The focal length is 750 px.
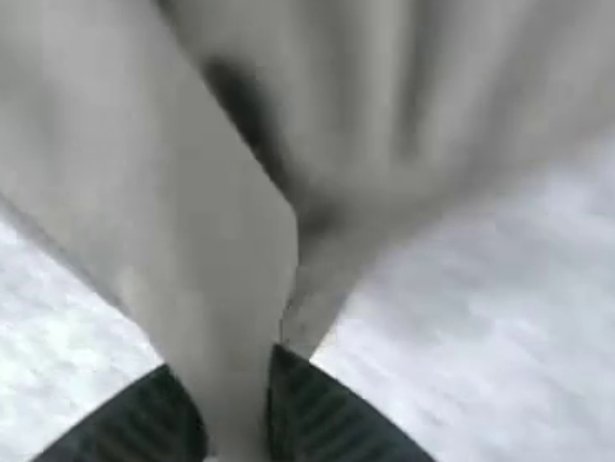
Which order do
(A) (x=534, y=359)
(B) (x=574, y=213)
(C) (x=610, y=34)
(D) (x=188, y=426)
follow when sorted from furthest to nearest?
1. (A) (x=534, y=359)
2. (B) (x=574, y=213)
3. (C) (x=610, y=34)
4. (D) (x=188, y=426)

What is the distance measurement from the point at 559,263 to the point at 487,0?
0.062m

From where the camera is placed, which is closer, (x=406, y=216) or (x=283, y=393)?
(x=283, y=393)

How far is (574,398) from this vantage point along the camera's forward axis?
7.49 inches

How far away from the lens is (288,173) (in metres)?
0.154

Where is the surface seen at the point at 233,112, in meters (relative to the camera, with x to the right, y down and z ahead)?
(-0.015, -0.024, 0.149)

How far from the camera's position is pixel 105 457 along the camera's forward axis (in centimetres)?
9.9

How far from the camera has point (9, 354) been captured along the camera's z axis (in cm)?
20.0

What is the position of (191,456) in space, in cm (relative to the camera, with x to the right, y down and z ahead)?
(-1.7, 3.3, 10.9)

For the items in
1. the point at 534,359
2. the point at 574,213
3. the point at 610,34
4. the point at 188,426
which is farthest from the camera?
the point at 534,359

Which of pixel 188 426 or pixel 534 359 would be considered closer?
pixel 188 426

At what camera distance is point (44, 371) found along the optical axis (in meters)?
0.201

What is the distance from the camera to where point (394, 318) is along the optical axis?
0.594ft

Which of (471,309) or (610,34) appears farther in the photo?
(471,309)

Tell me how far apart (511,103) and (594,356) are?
0.074 meters

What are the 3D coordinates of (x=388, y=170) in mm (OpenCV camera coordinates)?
(16, -12, 152)

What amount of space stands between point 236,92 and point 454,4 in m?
0.044

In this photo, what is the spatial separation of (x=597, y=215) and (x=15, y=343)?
147mm

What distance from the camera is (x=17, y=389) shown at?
0.677 ft

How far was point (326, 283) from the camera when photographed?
0.171 m

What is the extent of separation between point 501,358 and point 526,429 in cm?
2.6

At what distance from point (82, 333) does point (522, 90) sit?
0.123m

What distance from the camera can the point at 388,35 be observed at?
138 millimetres
